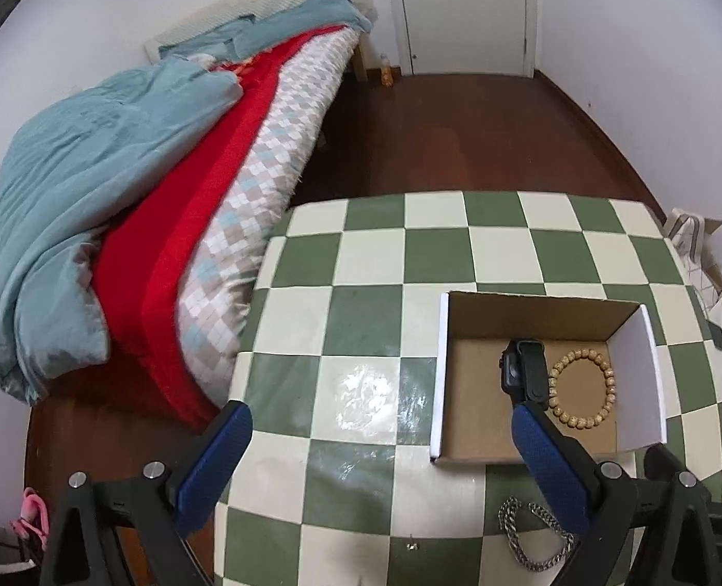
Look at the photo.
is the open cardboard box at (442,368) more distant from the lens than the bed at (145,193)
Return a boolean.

False

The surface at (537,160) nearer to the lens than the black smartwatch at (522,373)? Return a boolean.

False

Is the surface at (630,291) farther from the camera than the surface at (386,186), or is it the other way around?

When the surface at (630,291) and the surface at (386,186) are compared by camera distance, the farther is the surface at (386,186).

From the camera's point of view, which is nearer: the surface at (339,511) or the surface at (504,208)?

Of the surface at (339,511) and the surface at (504,208), nearest the camera position is the surface at (339,511).

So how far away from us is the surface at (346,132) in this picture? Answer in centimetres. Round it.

Along the camera's viewing axis, the surface at (346,132) is 143 cm out.

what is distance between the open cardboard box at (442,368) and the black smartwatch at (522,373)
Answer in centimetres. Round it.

Between the open cardboard box at (442,368) and the black smartwatch at (522,373), the distance is 7 cm.

